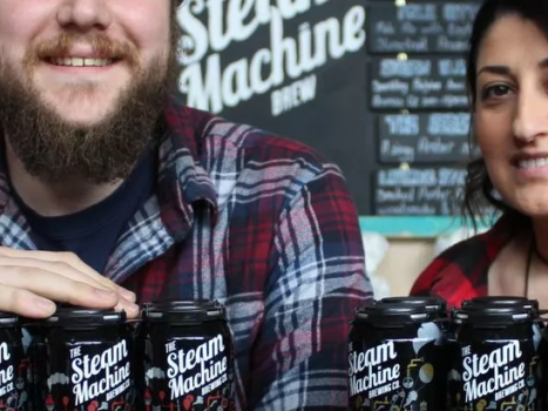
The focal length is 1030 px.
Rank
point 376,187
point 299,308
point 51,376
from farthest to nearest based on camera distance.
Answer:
point 376,187
point 299,308
point 51,376

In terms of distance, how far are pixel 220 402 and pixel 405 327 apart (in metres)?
0.16

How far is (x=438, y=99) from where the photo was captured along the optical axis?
2961 mm

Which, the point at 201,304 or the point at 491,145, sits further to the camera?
the point at 491,145

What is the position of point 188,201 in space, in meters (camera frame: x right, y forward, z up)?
(-0.11, 1.33, 0.00)

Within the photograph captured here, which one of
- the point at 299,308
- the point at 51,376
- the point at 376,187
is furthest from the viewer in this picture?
the point at 376,187

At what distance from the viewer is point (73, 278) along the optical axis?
2.96ft

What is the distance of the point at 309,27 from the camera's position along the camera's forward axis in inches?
116

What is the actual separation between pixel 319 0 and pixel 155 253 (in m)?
1.79

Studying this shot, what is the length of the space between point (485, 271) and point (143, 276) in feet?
1.71

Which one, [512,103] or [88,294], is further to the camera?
[512,103]

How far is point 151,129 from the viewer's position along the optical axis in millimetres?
1387

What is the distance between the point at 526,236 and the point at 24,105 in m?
0.76

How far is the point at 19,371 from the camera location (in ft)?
2.69

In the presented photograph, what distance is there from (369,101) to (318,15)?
0.28 m

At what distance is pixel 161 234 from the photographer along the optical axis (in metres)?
1.32

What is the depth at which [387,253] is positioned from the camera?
2.93 metres

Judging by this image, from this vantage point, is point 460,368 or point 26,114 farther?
point 26,114

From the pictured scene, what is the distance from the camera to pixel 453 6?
2.99m

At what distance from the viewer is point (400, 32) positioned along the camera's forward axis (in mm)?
2978

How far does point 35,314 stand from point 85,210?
1.79ft

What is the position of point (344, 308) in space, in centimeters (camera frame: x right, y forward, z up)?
(9, 125, -12)

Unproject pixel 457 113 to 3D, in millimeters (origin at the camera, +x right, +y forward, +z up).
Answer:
(527, 2977, 264)
